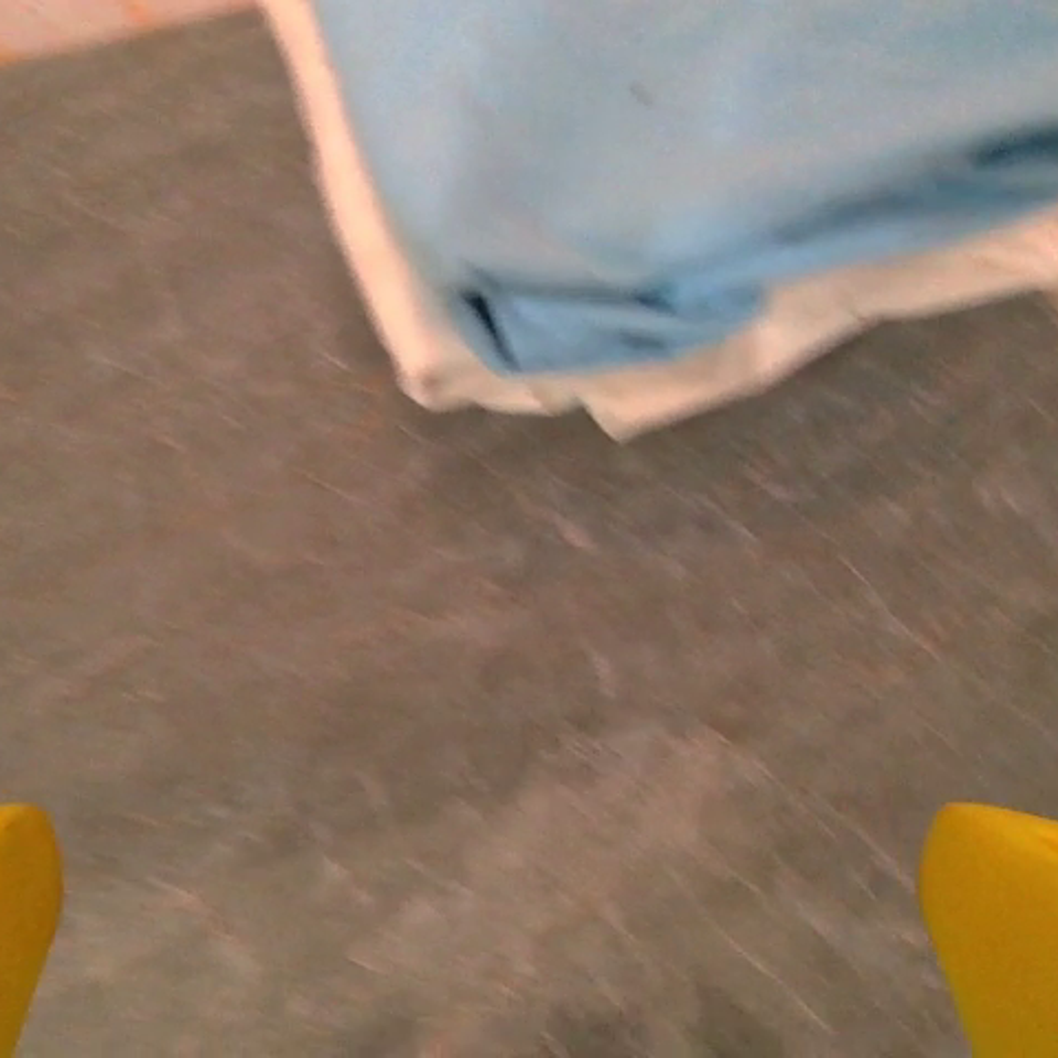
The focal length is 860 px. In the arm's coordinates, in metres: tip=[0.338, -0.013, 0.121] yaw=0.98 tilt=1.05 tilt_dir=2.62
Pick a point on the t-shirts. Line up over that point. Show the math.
T-shirts: pixel (699, 153)
Spot straight below the gripper: (549, 966)
Offset right in the picture ~ 0.048 m
Offset up in the picture ~ 0.172 m
Picture right, in the arm's axes = (cos(yaw), sin(yaw)) = (cos(0.98), sin(0.98)) = (0.557, 0.830)
Picture up, in the arm's axes = (-sin(yaw), cos(yaw)) = (-0.830, 0.557)
Move = offset right * picture right + offset up * picture up = 0.048 * (0.557, 0.830) + 0.172 * (-0.830, 0.557) = (-0.116, 0.136) m
New position = tip + move = (0.338, -0.013) + (-0.116, 0.136) = (0.222, 0.123) m
Length of the move = sqrt((-0.116)**2 + 0.136**2) = 0.179 m
Lined up already (within 0.02 m)? 0.179 >= 0.02, so no
